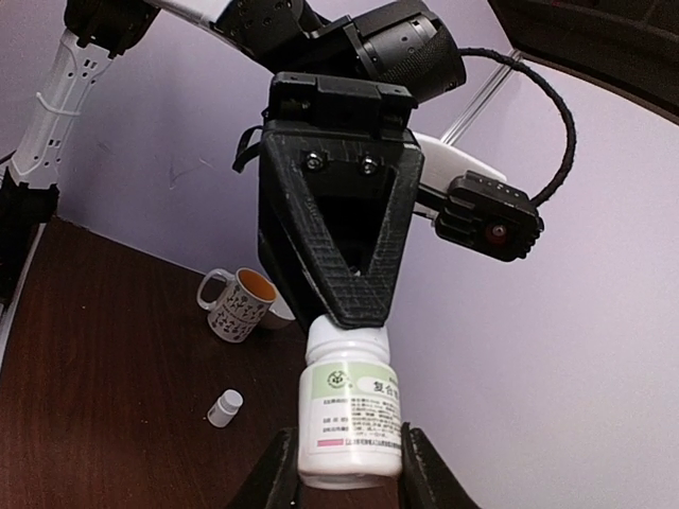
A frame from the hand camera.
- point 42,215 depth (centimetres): 36
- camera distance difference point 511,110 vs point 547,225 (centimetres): 15
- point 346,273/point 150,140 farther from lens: point 150,140
